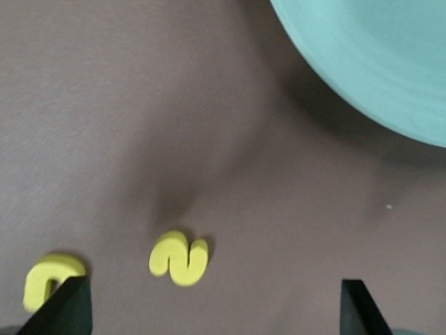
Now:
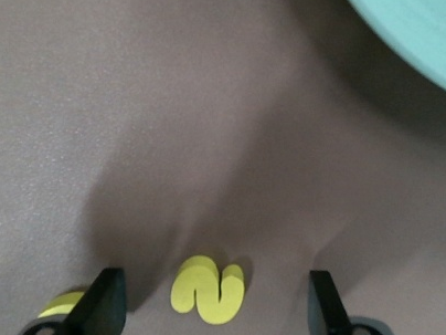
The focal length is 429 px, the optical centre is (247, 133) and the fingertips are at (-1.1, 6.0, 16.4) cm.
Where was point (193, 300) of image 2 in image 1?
[167, 265]
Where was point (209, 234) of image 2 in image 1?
[181, 213]
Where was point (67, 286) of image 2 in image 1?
[65, 251]
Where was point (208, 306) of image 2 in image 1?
[178, 271]
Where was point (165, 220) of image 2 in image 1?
[146, 201]
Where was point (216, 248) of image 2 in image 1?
[187, 225]
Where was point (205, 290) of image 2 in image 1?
[176, 258]
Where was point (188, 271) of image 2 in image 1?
[163, 242]
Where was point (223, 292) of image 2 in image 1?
[191, 260]
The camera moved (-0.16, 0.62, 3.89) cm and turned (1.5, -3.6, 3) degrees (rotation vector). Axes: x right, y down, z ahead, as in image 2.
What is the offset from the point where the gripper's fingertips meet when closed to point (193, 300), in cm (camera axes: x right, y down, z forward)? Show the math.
Match in image 1: (167, 265)
Lens distortion: small
With the camera's turn undone = (167, 265) rotated by (-1.5, 3.6, -3) degrees = (201, 279)
Parallax in y = 279 - 300 = -21 px
Pixels from centre = 279 - 133 = 146 px
Depth = (focal length × move down - pixels from centre × move ahead) / parallax = (429 × 0.62 - 146 × 3.89) / (-21) = (265.98 - 567.94) / (-21) = -301.96 / (-21) = 14.4 cm
Right of the camera = (x - centre x) × depth / focal length = (193 - 247) × 14.4 / 429 = -1.8 cm
Down from the camera = (y - centre y) × depth / focal length = (300 - 133) × 14.4 / 429 = 5.6 cm
Offset = (right, down, depth) - fingertips = (-1.8, 5.6, 14.4) - (-1.1, 6.0, 16.4) = (-0.7, -0.4, -2.0) cm
Between the fingers? yes
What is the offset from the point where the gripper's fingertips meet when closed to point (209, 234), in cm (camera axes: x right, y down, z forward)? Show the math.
Match in image 1: (181, 213)
Lens distortion: small
With the camera's turn undone = (181, 213) rotated by (-1.5, 3.6, -3) degrees = (213, 227)
Parallax in y = 227 - 234 = -7 px, too small to triangulate
Estimated depth ≈ 15.1 cm
Right of the camera = (x - centre x) × depth / focal length = (209 - 247) × 15.1 / 429 = -1.3 cm
Down from the camera = (y - centre y) × depth / focal length = (234 - 133) × 15.1 / 429 = 3.6 cm
Offset = (right, down, depth) - fingertips = (-1.3, 3.6, 15.1) - (-1.1, 6.0, 16.4) = (-0.2, -2.4, -1.3) cm
Between the fingers? no
